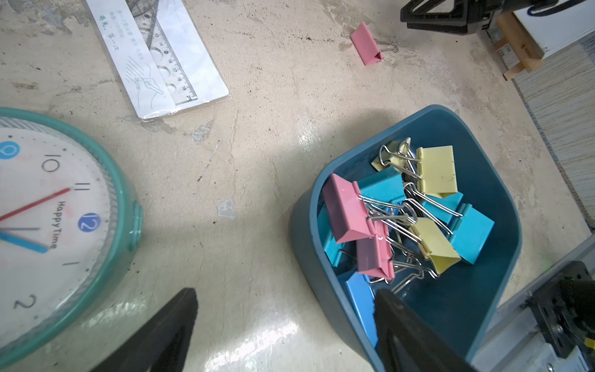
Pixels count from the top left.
The alignment correction needed for the teal clock @ (48, 225) in the tool frame is 12.3cm left and 2.2cm up.
To bring the tool in line with the dark teal storage box @ (467, 290), nudge it right.
The TCP must translate sideways to align with the packaged ruler @ (154, 55), by 11.7cm left.
The distance between the camera and the teal clock @ (48, 225) comes out to 10.5cm.
In the end effector frame, the vertical misalignment between the approach axis and the packaged ruler @ (154, 55) is 9.8cm up.
